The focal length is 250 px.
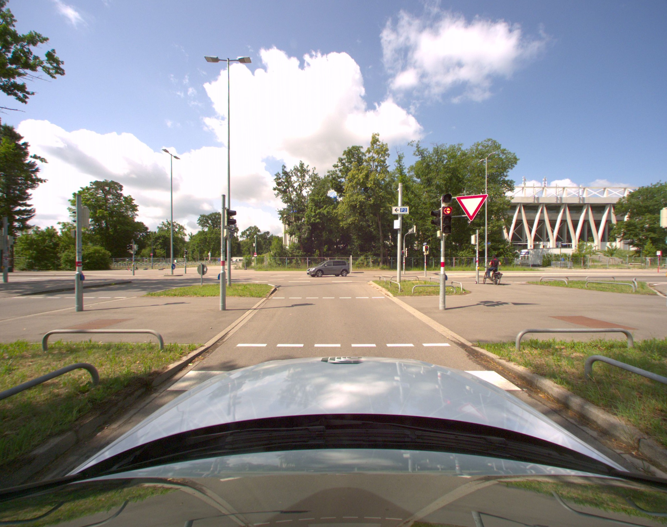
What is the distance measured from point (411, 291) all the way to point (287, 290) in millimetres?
6104

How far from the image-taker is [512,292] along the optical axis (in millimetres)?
11056

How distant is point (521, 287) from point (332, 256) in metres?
34.4

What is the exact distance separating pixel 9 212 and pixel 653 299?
75.5m

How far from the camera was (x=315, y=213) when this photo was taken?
46.2 meters

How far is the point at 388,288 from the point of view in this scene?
12.5 metres

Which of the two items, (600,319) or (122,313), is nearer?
(600,319)

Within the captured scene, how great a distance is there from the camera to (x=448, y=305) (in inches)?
319

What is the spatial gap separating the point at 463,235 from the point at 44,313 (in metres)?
49.3

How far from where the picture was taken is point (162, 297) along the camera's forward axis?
10.3 meters

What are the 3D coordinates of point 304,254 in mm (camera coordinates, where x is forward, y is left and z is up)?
(42979, 5815, 1280)

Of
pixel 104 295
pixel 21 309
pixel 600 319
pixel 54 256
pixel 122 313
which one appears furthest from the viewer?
pixel 54 256

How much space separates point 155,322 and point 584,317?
10.6m

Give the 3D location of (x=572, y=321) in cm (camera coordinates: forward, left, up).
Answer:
(600, -564, -141)

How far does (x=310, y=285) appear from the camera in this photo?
15.1 m

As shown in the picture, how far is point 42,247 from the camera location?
38.7m

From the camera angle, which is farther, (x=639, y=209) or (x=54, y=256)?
(x=639, y=209)

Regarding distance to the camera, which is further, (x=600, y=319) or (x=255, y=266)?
(x=255, y=266)

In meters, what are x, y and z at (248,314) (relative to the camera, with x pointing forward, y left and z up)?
(7.18, 2.58, -1.50)

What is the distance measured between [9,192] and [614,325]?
73.6m

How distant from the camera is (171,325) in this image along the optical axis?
5.83 meters

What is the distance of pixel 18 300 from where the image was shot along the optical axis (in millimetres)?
9814

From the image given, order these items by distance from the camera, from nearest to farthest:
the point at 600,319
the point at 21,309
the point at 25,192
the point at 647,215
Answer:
the point at 600,319 → the point at 21,309 → the point at 25,192 → the point at 647,215
